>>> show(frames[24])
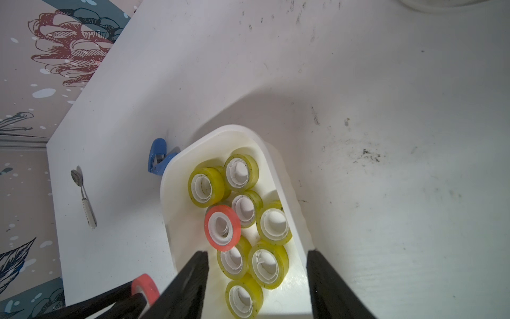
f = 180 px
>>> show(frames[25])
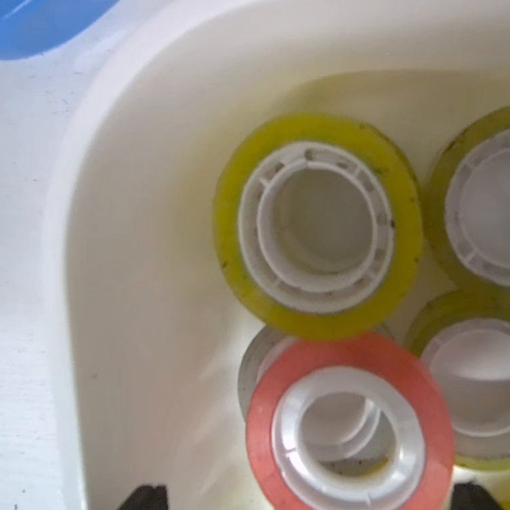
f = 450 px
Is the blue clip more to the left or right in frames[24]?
left
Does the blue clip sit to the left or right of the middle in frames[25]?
left
